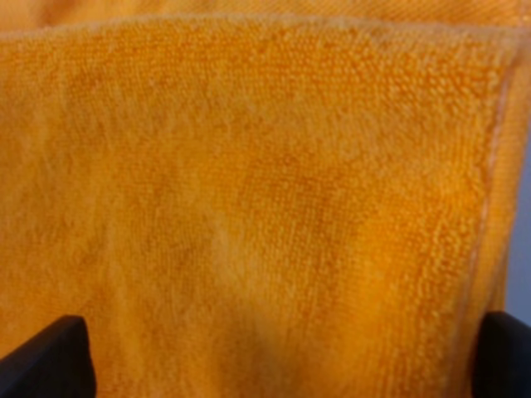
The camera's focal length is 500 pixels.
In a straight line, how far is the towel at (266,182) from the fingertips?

41 mm

